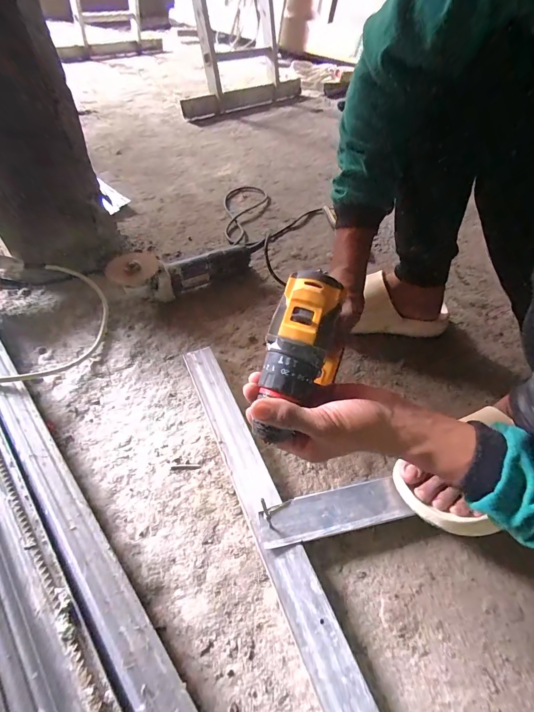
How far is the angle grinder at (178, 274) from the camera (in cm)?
63.4
